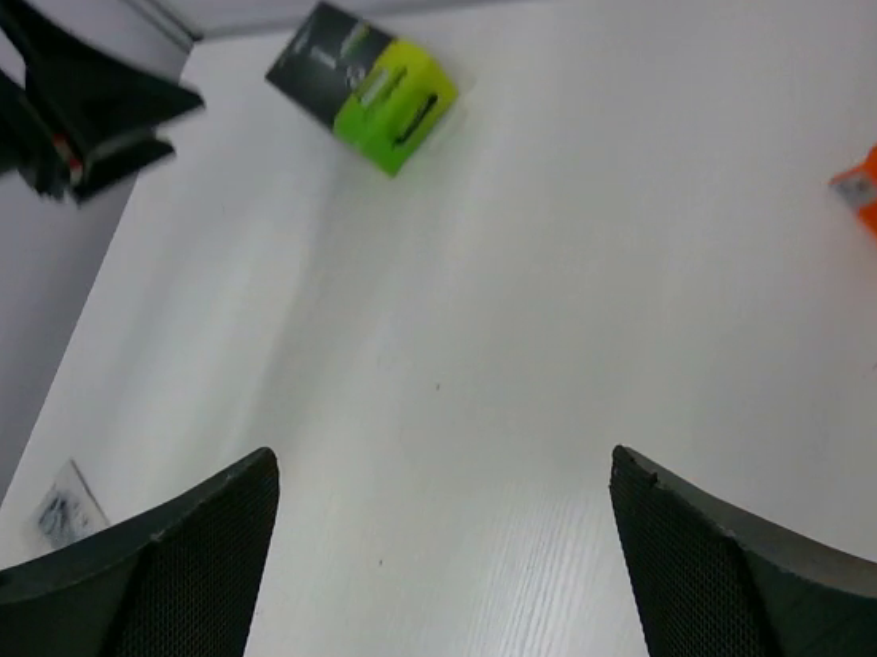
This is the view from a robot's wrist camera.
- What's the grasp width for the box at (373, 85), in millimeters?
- about 97 millimeters
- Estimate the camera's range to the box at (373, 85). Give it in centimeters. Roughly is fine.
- about 53 centimeters
